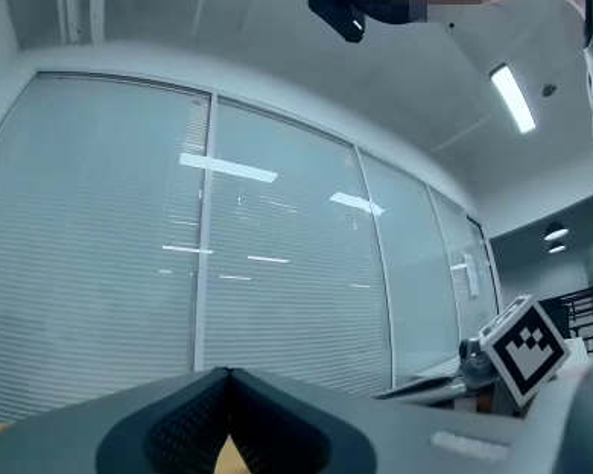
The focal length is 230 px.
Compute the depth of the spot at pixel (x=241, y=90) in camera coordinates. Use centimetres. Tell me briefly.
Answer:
In camera coordinates, the spot at pixel (x=241, y=90) has a depth of 128.9 cm.
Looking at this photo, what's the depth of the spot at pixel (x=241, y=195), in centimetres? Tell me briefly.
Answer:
Seen from the camera, the spot at pixel (x=241, y=195) lies at a depth of 101.1 cm.
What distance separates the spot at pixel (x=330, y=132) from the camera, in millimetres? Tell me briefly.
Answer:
The camera sees the spot at pixel (x=330, y=132) at a depth of 1583 mm.
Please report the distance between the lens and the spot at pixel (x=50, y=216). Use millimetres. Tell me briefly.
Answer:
From the lens, the spot at pixel (x=50, y=216) is about 520 mm away.
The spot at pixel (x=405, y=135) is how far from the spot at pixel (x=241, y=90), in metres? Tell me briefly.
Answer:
Going straight from the spot at pixel (x=241, y=90) to the spot at pixel (x=405, y=135) covers 1.941 m.
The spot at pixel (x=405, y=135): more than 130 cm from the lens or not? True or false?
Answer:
true
